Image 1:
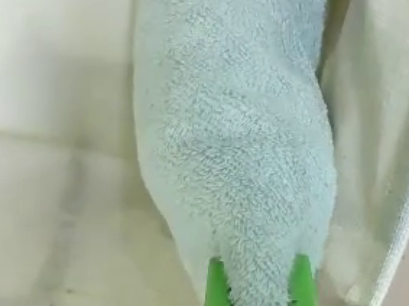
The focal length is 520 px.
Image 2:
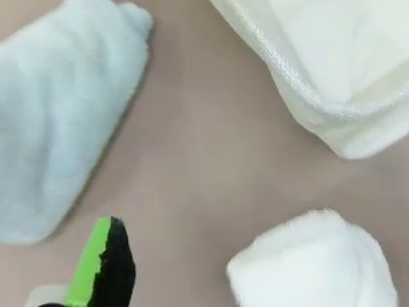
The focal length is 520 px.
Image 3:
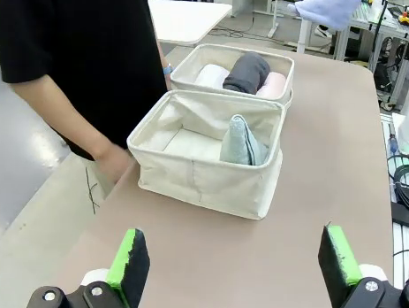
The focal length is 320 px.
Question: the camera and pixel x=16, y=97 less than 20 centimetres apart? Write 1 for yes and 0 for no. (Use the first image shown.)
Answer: 0

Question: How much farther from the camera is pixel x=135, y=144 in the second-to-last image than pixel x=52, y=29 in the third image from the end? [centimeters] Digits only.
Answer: 11

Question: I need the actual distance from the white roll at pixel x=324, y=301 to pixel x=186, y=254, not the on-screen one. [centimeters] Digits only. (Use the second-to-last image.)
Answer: 12

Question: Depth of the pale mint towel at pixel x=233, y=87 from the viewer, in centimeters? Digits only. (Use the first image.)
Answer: 16

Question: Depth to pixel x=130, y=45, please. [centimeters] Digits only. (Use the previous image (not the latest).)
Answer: 35

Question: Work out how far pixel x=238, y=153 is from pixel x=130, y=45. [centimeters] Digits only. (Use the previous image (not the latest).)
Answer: 10

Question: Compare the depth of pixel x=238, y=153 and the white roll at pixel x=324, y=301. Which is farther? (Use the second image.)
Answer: pixel x=238, y=153

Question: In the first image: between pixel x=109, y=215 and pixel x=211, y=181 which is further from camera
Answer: pixel x=109, y=215

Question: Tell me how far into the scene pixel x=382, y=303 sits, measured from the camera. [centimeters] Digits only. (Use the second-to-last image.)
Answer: 27

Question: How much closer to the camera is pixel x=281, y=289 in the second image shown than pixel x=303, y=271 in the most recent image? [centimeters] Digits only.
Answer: 25

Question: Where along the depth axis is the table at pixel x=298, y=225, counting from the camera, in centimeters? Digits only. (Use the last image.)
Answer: 60

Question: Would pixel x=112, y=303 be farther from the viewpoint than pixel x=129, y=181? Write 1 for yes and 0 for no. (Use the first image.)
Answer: 0

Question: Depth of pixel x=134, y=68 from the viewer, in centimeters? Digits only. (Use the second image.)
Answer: 35

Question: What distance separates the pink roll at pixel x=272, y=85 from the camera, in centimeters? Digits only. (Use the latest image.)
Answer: 81

